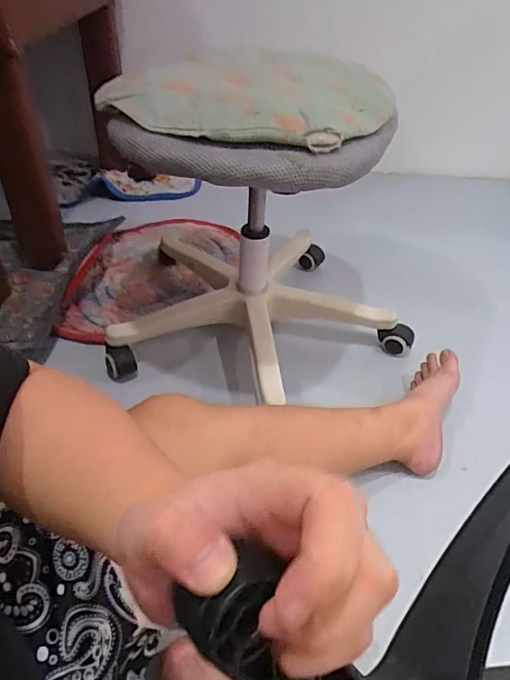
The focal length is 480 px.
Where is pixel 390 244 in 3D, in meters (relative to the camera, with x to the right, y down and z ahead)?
(0.346, -0.245, 1.220)

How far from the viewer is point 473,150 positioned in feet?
4.179

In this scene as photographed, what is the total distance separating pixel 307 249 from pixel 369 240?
0.281m

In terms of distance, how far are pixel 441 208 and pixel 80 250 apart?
34.49 inches

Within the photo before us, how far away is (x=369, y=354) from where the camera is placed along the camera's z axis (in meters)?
0.889

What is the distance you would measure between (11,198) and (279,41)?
673 mm

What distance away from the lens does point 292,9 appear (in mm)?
607

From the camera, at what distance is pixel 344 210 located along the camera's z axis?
1240 millimetres

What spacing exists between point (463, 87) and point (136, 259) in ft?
2.679

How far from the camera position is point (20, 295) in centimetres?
95.6

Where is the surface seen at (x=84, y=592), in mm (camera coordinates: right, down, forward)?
(-146, 216, 409)

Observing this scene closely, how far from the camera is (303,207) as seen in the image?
1.229m

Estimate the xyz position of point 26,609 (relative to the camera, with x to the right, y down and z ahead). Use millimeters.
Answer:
(-186, 219, 388)

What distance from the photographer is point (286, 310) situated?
865 mm

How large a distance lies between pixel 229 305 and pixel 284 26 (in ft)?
1.371

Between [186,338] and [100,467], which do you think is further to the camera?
[186,338]

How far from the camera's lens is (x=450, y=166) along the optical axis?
4.312 ft

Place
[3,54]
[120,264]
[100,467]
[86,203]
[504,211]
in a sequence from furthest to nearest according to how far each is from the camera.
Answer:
[86,203] → [504,211] → [120,264] → [3,54] → [100,467]

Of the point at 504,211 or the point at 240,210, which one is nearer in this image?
the point at 504,211

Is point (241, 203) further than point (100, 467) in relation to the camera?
Yes

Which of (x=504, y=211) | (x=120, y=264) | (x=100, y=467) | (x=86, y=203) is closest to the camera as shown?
(x=100, y=467)

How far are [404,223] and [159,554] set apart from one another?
3.916ft

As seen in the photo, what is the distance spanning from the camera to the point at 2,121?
34.93 inches
